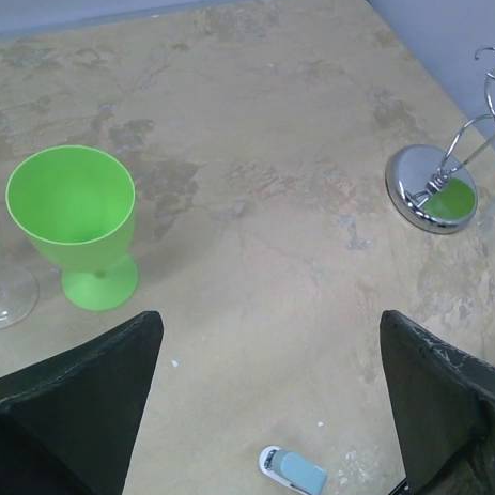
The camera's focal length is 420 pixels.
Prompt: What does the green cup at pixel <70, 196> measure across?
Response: 7.8 centimeters

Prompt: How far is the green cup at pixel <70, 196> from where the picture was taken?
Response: 34.0 centimeters

